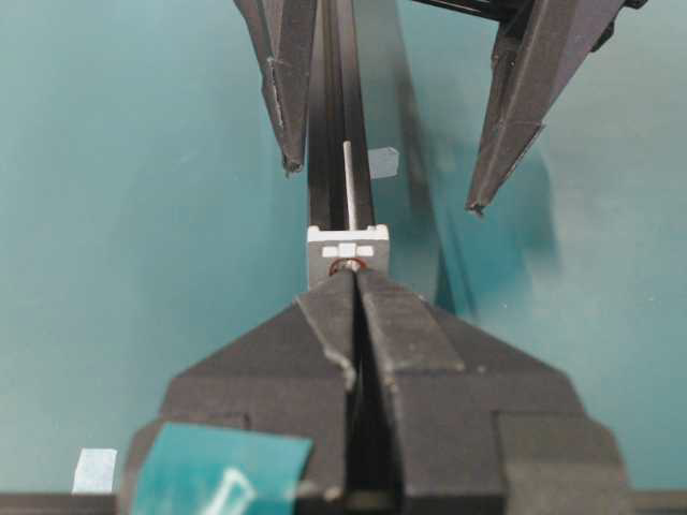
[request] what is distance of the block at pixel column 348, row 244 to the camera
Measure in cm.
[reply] It's 17.3 cm away.
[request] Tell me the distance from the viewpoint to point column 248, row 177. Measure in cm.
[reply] I'd say 27.1 cm.
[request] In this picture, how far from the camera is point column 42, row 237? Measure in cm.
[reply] Looks like 24.9 cm.
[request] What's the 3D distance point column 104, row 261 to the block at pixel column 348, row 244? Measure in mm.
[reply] About 108 mm, straight-line.
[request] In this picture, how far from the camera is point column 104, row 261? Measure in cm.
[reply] Maybe 24.1 cm.
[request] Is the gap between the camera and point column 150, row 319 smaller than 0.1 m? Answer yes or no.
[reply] No
